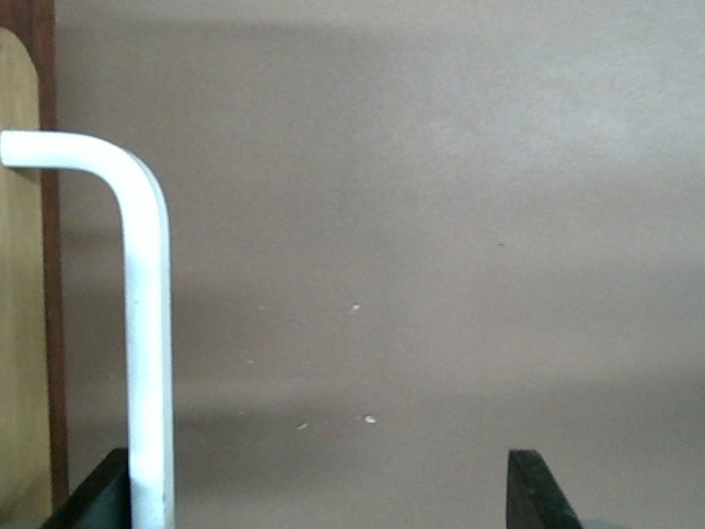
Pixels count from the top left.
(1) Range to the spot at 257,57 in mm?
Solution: It's 277 mm away.
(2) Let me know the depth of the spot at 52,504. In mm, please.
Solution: Maybe 147 mm.
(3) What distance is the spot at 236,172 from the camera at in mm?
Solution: Maybe 281 mm.
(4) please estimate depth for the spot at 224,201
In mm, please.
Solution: It's 281 mm away.
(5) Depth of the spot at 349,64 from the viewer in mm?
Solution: I'd estimate 280 mm.
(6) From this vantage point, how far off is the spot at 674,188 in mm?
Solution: The camera is 295 mm from the spot at 674,188.
